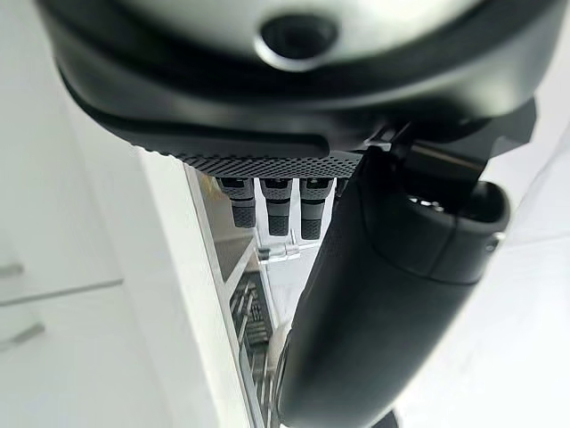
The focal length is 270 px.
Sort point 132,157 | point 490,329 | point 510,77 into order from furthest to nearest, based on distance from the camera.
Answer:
point 490,329 > point 132,157 > point 510,77

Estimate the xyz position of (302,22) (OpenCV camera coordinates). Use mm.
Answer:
(1, -33, 44)

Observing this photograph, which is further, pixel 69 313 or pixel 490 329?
pixel 490 329

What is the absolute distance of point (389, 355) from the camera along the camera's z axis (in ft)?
0.25

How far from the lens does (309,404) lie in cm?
8.8

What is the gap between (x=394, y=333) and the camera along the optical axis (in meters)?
0.07

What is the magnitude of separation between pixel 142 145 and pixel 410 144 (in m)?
0.07

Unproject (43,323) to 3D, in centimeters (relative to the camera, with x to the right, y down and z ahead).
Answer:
(-25.1, 9.6, 26.4)

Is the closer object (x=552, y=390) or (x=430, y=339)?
(x=430, y=339)

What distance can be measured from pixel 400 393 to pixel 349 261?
4.8cm

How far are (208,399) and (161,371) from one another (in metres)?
0.06

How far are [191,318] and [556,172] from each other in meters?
0.99

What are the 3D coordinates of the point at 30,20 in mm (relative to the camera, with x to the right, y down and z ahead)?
(-213, -164, 207)

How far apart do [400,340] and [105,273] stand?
0.918 feet

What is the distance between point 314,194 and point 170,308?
0.17 meters

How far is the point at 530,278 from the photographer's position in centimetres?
80.2

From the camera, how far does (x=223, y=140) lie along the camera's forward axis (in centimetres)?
6.6

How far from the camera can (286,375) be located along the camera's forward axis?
0.09m

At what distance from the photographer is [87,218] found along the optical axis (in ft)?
0.81

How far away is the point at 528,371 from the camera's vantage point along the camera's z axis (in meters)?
0.85

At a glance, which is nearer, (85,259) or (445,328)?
(445,328)

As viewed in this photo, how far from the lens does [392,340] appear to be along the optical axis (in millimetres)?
75

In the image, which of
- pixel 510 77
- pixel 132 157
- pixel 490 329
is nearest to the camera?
pixel 510 77
